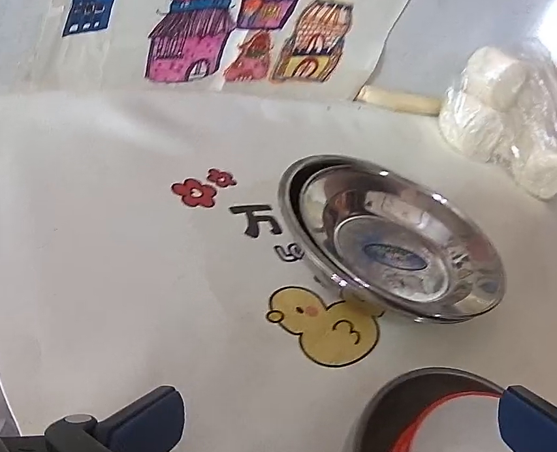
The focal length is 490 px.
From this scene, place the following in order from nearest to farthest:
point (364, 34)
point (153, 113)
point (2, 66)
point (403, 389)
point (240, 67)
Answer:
point (403, 389)
point (2, 66)
point (153, 113)
point (240, 67)
point (364, 34)

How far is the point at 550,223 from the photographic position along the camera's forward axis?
1.784 feet

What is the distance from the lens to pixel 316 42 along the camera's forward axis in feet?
1.61

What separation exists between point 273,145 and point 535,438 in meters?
0.35

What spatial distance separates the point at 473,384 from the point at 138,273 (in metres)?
0.18

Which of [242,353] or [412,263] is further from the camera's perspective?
[412,263]

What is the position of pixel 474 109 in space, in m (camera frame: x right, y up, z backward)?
(0.235, 0.147, -0.554)

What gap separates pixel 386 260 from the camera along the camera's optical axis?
1.114ft

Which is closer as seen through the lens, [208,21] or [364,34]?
[208,21]

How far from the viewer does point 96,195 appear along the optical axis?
0.30m

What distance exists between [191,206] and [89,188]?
0.229ft

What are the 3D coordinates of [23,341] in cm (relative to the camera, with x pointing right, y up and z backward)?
(-12.2, -5.1, -20.4)

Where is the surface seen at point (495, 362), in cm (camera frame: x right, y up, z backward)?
(15.1, -9.5, -30.8)

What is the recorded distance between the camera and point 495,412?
18.8cm

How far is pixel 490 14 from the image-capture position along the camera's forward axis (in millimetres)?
603

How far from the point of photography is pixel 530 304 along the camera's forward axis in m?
0.38

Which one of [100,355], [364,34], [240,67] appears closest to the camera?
[100,355]

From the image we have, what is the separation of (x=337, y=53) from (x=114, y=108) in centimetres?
26.0

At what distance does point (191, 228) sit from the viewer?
305mm

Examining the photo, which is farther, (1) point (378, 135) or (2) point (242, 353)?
(1) point (378, 135)

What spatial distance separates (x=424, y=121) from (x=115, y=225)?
17.74 inches

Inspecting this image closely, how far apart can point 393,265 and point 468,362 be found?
0.285ft

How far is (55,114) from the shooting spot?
0.34 m
